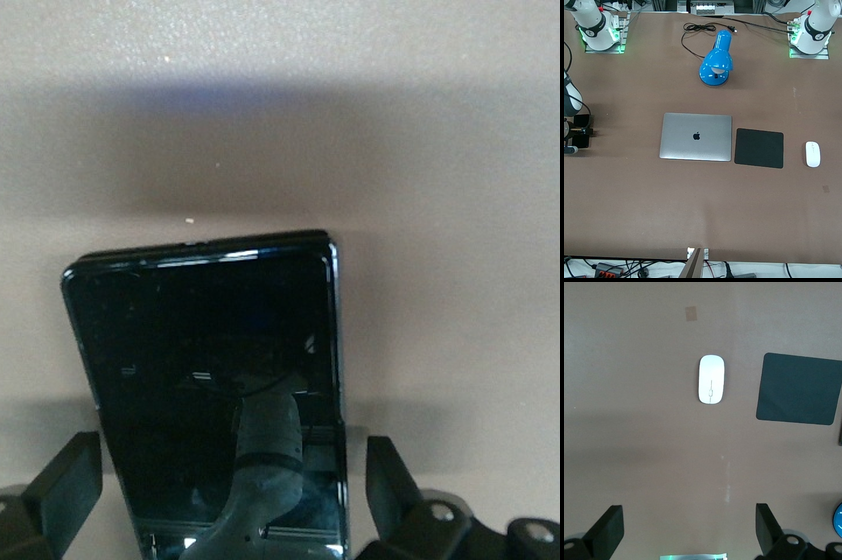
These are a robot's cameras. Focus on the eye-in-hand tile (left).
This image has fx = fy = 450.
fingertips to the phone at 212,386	4.9 cm.
